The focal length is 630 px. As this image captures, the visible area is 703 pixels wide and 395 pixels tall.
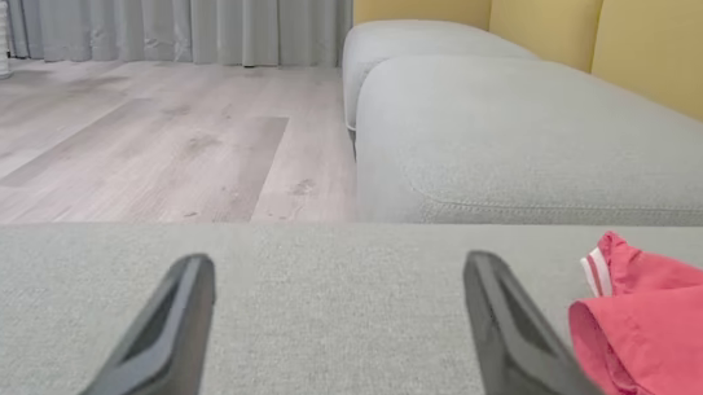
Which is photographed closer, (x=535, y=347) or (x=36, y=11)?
(x=535, y=347)

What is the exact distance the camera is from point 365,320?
354 mm

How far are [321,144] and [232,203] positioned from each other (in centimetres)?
63.0

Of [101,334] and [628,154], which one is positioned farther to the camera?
[628,154]

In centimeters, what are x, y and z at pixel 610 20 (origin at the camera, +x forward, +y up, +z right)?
(159.7, 44.2, 64.4)

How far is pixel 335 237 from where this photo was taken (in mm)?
483

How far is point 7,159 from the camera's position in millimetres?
1865

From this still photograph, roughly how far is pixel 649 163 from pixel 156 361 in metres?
0.780

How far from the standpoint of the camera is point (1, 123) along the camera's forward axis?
7.385ft

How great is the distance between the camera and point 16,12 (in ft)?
11.983

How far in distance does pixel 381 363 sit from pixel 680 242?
300mm

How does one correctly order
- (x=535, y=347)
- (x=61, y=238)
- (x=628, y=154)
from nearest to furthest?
(x=535, y=347) < (x=61, y=238) < (x=628, y=154)

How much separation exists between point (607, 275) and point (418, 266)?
0.388 ft

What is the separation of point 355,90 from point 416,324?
5.108 ft

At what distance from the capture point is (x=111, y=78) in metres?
3.185

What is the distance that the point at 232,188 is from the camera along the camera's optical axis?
5.544 ft

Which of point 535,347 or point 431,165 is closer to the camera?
point 535,347

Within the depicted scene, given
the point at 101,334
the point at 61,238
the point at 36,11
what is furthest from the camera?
the point at 36,11

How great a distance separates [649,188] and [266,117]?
190.6 centimetres

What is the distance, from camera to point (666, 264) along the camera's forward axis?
1.172ft

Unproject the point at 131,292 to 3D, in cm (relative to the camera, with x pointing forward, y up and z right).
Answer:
(38.3, -5.8, -13.6)

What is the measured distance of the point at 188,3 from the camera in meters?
3.655

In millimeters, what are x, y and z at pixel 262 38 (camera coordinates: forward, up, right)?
(3701, 927, -521)
